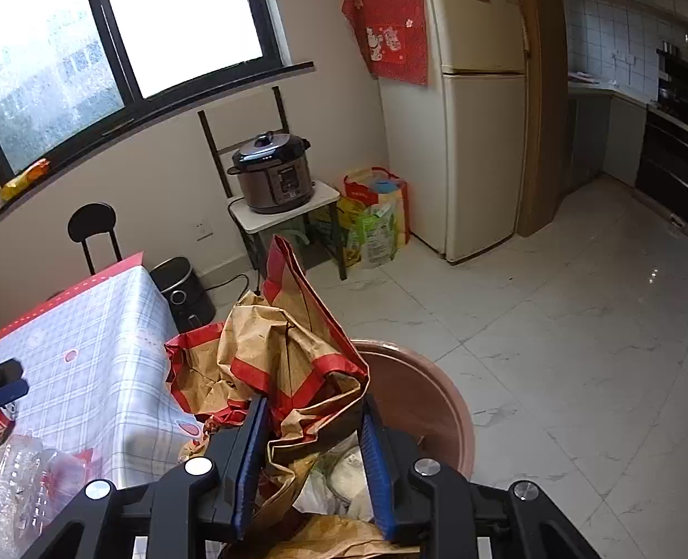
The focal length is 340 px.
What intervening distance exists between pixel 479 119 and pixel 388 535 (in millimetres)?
1379

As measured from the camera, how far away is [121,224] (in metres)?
1.255

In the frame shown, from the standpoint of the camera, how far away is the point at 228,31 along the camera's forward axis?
1188 mm

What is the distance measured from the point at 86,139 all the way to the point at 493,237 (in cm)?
192.5

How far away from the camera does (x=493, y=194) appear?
4.614 feet

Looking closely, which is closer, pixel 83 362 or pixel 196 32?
pixel 83 362

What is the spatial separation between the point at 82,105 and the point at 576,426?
7.437 feet

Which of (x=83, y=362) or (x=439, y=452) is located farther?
(x=83, y=362)

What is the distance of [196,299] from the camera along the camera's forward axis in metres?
1.377

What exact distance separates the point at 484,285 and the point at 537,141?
0.740 meters

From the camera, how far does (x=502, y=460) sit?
2.802 feet

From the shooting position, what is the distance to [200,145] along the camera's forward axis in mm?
1287

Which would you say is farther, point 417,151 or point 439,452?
point 417,151

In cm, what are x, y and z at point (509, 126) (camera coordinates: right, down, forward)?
(71.5, -66.5, 122.9)

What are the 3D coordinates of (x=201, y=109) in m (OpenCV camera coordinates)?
(-0.569, -0.728, 1.204)

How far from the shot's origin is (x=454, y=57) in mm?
955

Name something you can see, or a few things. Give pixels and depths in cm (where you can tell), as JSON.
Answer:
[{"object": "crumpled paper bag", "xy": [278, 367], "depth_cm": 11.2}, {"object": "brown bin", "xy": [444, 412], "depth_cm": 33.7}, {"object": "crushed clear plastic bottle", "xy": [17, 478]}]

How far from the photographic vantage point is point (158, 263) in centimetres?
145.4
